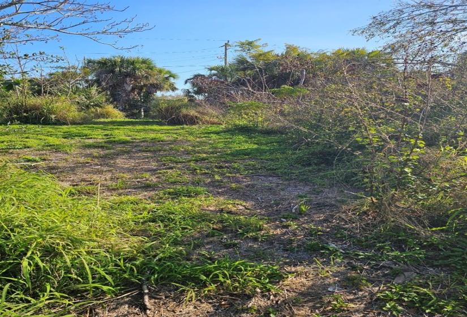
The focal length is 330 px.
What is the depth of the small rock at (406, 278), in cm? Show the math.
Opposite edges: (392, 282), (416, 273)
Actual size ≈ 15.2 cm
Apparent size = √((416 − 392)² + (282 − 273)²) = 26 px
Distance = focal length × actual size / apparent size = 330 × 15.2 / 26 = 192.9 cm
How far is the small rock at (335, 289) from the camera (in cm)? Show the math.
Opposite edges: (327, 289), (341, 288)
Actual size ≈ 8.3 cm
Apparent size = √((341 − 327)² + (289 − 288)²) = 14 px
Distance = focal length × actual size / apparent size = 330 × 8.3 / 14 = 195.6 cm
